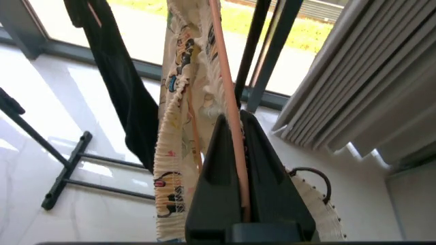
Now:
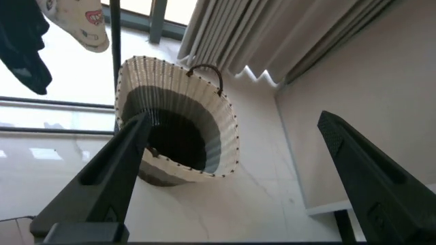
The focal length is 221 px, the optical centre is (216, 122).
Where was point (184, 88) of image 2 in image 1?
hidden
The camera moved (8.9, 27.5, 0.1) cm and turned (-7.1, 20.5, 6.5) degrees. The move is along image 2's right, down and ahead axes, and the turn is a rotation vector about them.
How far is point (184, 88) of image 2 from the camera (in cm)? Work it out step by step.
Match in image 1: hidden, so can't triangulate
Depth by eye ~ 131.6 cm
